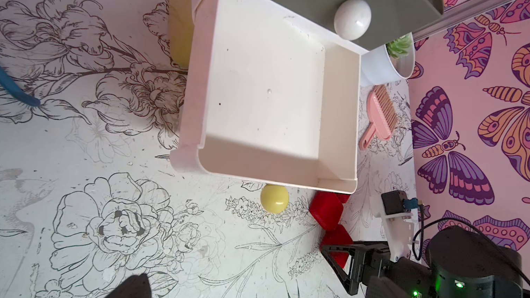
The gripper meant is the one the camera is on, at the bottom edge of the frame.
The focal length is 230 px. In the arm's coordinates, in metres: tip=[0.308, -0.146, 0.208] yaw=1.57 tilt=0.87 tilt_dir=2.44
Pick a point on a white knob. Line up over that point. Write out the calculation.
White knob: pixel (353, 12)
Going straight down, the gripper lands at: (147, 232)
Offset right in the image ≈ 0.095 m
Offset up in the image ≈ 0.167 m
Image right, in the arm's axes = (cos(yaw), sin(yaw)) = (cos(1.57), sin(1.57)) = (0.001, 1.000)
Image up, in the arm's axes = (-sin(yaw), cos(yaw)) = (-1.000, 0.001)
Move = offset right × image right + offset up × image up = 0.095 × (0.001, 1.000) + 0.167 × (-1.000, 0.001) = (-0.167, 0.095) m
New position = tip + move = (0.308, -0.146) + (-0.167, 0.095) = (0.141, -0.051) m
Length of the move = √((-0.167)² + 0.095²) = 0.192 m
Lined up to begin with (within 0.02 m)? 0.192 ≥ 0.02, so no
